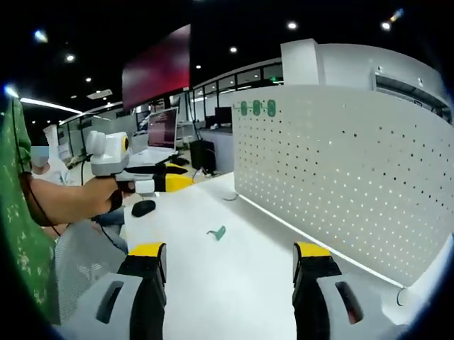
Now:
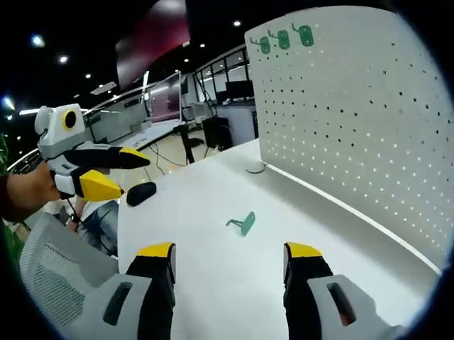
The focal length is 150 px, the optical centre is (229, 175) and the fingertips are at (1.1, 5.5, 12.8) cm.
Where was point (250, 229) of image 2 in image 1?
[221, 237]
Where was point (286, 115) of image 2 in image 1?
[253, 162]
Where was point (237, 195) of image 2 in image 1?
[215, 215]
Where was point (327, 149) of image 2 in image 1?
[287, 188]
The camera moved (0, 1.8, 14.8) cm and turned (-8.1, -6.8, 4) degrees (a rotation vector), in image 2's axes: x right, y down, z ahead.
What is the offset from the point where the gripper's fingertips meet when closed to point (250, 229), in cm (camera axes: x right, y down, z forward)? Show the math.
Same point in image 1: (221, 237)
Lens distortion: too large to triangulate
Depth ≈ 24.0 cm
Right of the camera ≈ 3.5 cm
Down from the camera ≈ 9.2 cm
From the fingertips = (right, down, depth) − fingertips = (3.5, 9.2, 24.0) − (1.1, 5.5, 12.8) = (2.4, 3.7, 11.2) cm
If I closed now, would that point be between the fingertips? no
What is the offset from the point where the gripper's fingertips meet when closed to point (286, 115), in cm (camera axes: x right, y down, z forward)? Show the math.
Same point in image 1: (253, 162)
Lens distortion: too large to triangulate
Depth ≈ 28.0 cm
Right of the camera ≈ 11.9 cm
Down from the camera ≈ -12.5 cm
From the fingertips = (right, down, depth) − fingertips = (11.9, -12.5, 28.0) − (1.1, 5.5, 12.8) = (10.8, -18.0, 15.2) cm
If I closed now, would that point be between the fingertips? no
